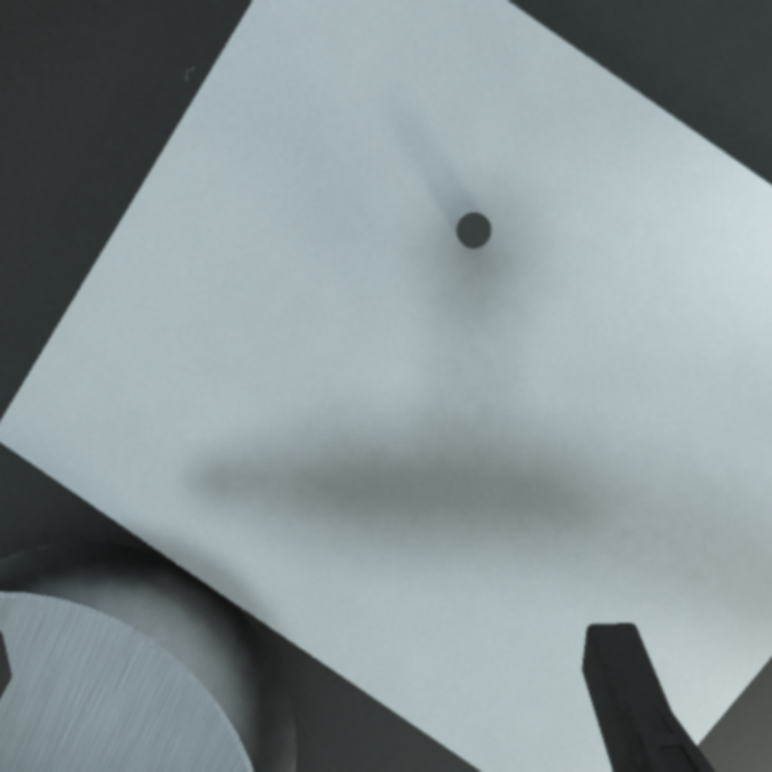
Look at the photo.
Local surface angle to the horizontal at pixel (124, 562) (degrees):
88°
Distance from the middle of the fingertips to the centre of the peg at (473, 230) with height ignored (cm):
7.0 cm
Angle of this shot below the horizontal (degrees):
80°
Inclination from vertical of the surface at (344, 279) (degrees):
90°
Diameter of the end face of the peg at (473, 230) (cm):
0.6 cm
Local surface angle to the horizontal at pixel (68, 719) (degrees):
0°
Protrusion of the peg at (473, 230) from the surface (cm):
1.4 cm
